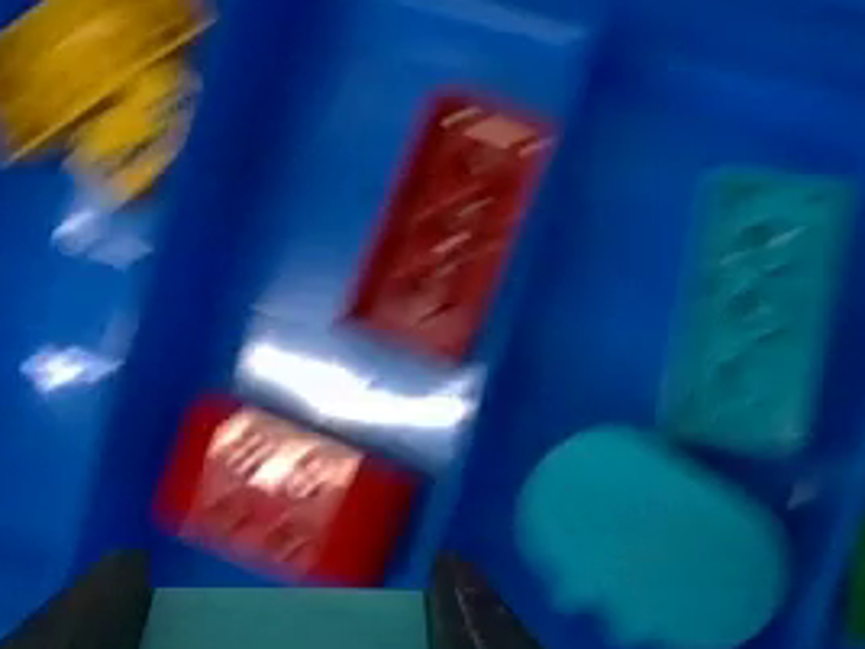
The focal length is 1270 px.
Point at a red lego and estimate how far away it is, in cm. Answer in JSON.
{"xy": [295, 505], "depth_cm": 30.5}
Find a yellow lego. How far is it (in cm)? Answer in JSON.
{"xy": [130, 11], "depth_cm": 32.9}
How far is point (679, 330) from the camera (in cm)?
30.5
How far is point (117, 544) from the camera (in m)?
0.321
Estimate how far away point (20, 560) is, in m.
0.354
